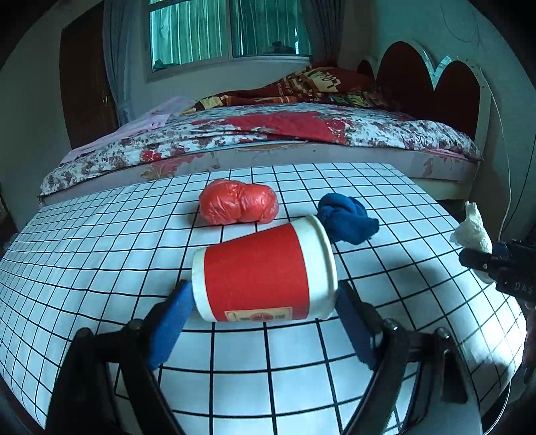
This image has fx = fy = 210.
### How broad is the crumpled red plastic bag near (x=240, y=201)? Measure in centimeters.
about 5.4 cm

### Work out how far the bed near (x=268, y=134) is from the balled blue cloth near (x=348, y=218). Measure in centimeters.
about 34.7 cm

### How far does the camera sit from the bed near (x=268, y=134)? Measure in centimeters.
about 45.6 cm

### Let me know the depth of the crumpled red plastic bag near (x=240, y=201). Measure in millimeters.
about 247 mm

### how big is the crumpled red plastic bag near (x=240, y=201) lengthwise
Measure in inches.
about 4.0 in

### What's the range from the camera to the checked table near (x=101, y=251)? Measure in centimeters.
about 24.2 cm

